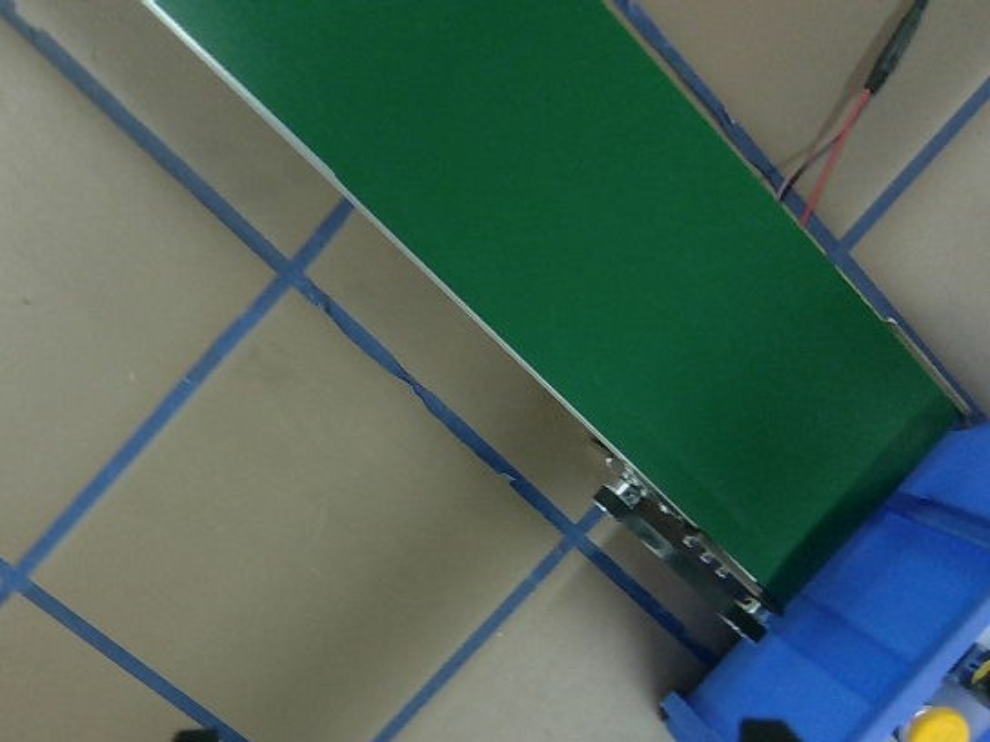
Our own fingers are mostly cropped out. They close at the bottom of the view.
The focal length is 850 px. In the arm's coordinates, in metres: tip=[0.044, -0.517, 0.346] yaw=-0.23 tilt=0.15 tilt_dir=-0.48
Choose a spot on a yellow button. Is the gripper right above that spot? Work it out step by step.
Yellow button: at (939, 731)
Spot straight below the gripper: (347, 450)
Offset right in the picture ~ 0.317 m
Offset up in the picture ~ -0.156 m
Picture right, in the arm's axes = (cos(yaw), sin(yaw)) = (cos(-0.23), sin(-0.23)) = (0.974, -0.228)
Picture up, in the arm's axes = (-sin(yaw), cos(yaw)) = (0.228, 0.974)
Move = offset right * picture right + offset up * picture up = 0.317 * (0.974, -0.228) + (-0.156) * (0.228, 0.974) = (0.273, -0.224) m
New position = tip + move = (0.044, -0.517) + (0.273, -0.224) = (0.317, -0.741) m
Distance to move = sqrt(0.273**2 + (-0.224)**2) = 0.353 m
Lined up (within 0.02 m)? 0.353 >= 0.02, so no
